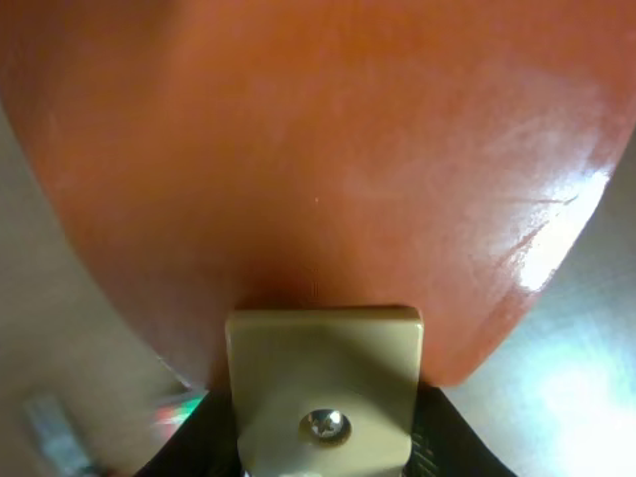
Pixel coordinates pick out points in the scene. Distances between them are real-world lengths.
the spot at pixel (561, 286) distance from the spot at pixel (249, 404): 0.253 meters
the spot at pixel (537, 428) camera distance: 0.282 meters
the spot at pixel (249, 404) range from camera: 0.077 meters
